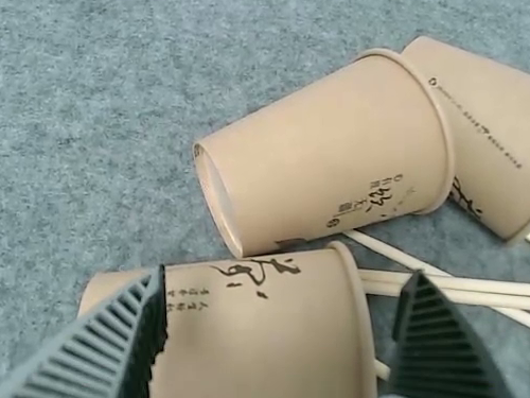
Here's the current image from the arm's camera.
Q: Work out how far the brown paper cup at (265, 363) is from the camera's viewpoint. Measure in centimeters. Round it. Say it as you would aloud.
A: thirteen centimetres
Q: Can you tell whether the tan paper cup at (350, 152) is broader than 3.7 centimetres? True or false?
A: true
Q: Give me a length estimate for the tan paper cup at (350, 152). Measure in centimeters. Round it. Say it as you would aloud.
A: ten centimetres
